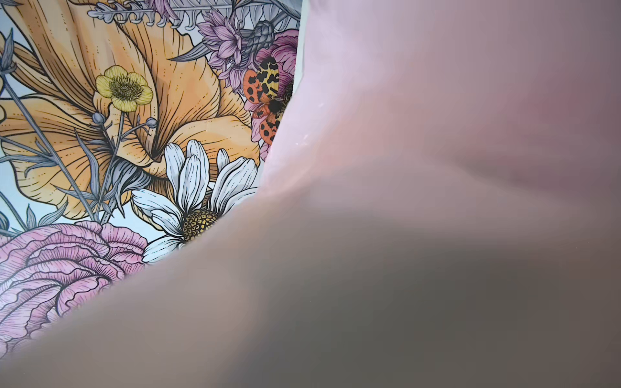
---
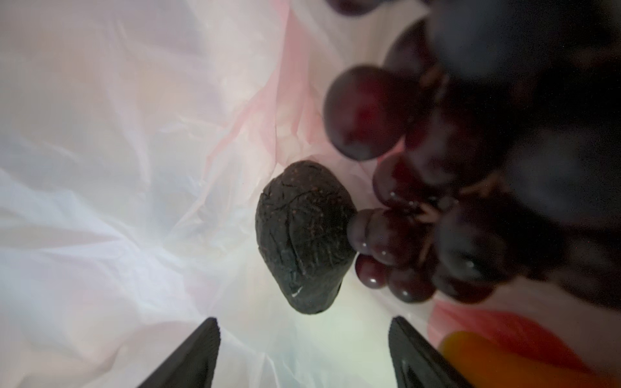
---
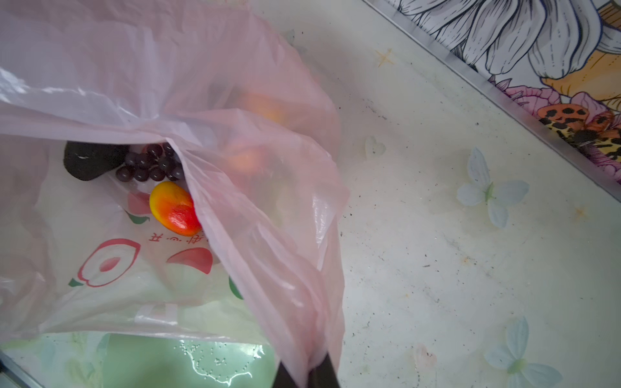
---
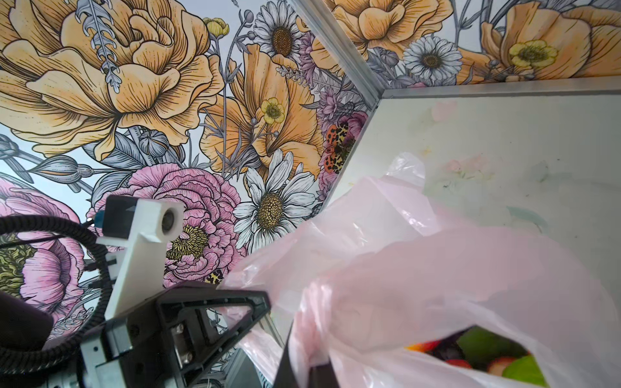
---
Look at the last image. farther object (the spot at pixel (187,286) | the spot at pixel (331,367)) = The spot at pixel (187,286).
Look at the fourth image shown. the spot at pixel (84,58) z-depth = 36.0 centimeters.
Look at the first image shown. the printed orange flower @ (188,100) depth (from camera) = 37.0 centimeters.
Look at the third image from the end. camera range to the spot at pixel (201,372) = 7.8 centimeters.
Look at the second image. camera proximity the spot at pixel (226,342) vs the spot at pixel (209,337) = The spot at pixel (209,337).
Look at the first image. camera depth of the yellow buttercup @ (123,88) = 32.9 centimeters.
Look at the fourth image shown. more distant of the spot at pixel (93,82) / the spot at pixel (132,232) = The spot at pixel (93,82).
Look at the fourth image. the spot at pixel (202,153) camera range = 49.5 centimeters.
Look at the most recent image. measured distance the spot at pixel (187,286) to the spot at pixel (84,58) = 43.0 centimeters.
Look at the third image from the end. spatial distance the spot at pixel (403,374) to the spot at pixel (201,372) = 7.4 centimeters.
